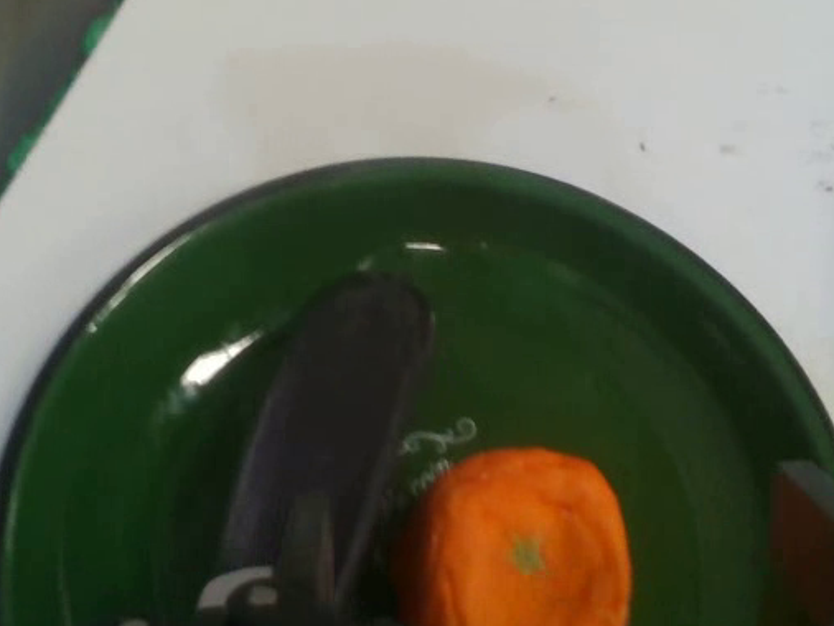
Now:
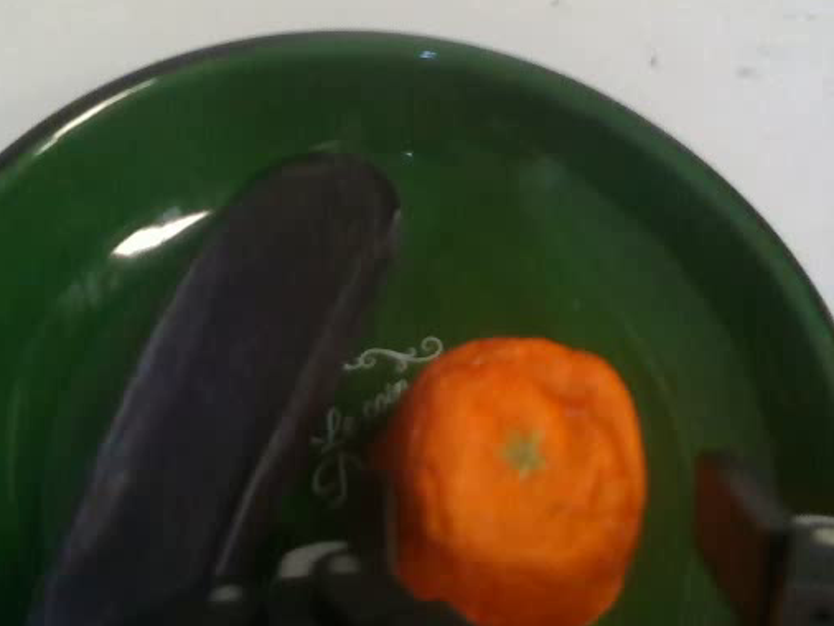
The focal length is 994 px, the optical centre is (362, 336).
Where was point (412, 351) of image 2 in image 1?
[450, 432]
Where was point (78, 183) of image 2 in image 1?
[156, 314]
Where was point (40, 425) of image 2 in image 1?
[142, 527]
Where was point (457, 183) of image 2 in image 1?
[479, 279]
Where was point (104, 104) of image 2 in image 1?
[174, 246]
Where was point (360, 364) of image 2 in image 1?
[406, 449]
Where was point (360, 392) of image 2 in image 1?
[409, 472]
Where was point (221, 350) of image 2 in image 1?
[302, 470]
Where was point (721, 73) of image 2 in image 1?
[705, 152]
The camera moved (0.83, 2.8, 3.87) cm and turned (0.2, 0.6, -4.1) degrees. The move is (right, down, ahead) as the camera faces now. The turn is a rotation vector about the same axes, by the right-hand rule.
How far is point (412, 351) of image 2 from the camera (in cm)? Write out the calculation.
Match in image 1: (450, 432)
Lens distortion: small
With the camera's turn undone = (450, 432) rotated by (-0.2, -0.6, 4.1) degrees = (432, 441)
Parallax in y = 441 - 351 = 90 px
Pixels from centre = 441 - 336 = 105 px
Depth = (focal length × move down - pixels from centre × move ahead) / parallax = (994 × 2.8 - 105 × 3.87) / 90 = (2783.2 - 406.35) / 90 = 2376.85 / 90 = 26.4 cm
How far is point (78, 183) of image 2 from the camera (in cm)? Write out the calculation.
Match in image 1: (156, 314)
Lens distortion: small
With the camera's turn undone = (156, 314) rotated by (-0.2, -0.6, 4.1) degrees = (147, 302)
Parallax in y = 302 - 183 = 119 px
Pixels from centre = 302 - 336 = -34 px
Depth = (focal length × move down - pixels from centre × move ahead) / parallax = (994 × 2.8 - (-34) × 3.87) / 119 = (2783.2 - (-131.58)) / 119 = 2914.78 / 119 = 24.5 cm
